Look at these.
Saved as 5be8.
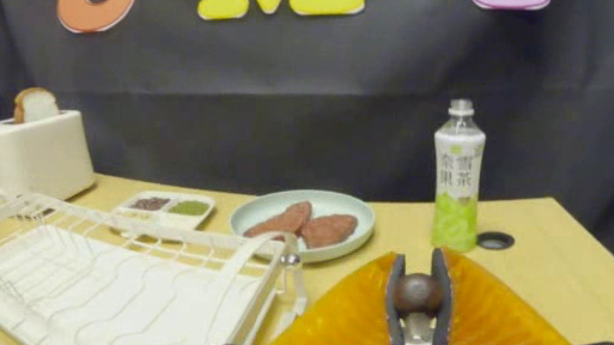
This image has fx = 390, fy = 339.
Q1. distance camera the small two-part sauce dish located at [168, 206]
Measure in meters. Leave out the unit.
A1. 0.639

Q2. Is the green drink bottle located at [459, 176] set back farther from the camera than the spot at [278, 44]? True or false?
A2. False.

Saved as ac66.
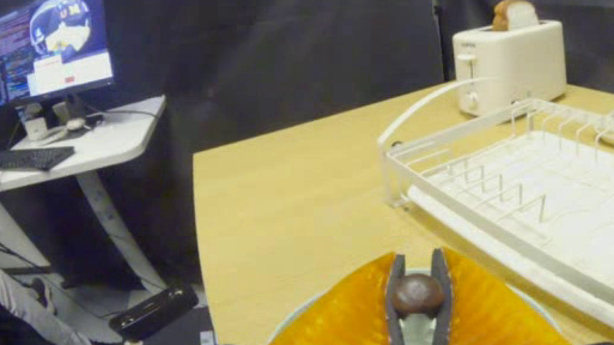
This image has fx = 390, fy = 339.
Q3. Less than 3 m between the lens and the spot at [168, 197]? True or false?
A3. True.

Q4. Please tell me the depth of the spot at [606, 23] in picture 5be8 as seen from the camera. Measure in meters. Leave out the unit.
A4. 0.554

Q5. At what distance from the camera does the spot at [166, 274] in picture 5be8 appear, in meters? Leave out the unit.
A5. 0.403

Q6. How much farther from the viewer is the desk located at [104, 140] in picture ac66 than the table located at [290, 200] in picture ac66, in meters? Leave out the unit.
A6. 0.354

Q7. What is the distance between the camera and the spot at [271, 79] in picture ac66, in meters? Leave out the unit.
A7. 1.058

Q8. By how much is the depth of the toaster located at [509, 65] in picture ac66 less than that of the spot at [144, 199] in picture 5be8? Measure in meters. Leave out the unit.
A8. 0.140

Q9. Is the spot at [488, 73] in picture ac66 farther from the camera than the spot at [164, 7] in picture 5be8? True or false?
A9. False.

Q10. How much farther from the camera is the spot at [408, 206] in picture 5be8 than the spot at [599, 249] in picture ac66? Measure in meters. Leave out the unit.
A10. 0.377

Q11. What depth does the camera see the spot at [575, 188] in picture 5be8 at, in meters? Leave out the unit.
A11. 0.682

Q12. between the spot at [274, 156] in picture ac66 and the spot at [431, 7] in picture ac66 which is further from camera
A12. spot at [431, 7] in picture ac66

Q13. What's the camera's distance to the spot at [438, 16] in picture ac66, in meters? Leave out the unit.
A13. 1.095

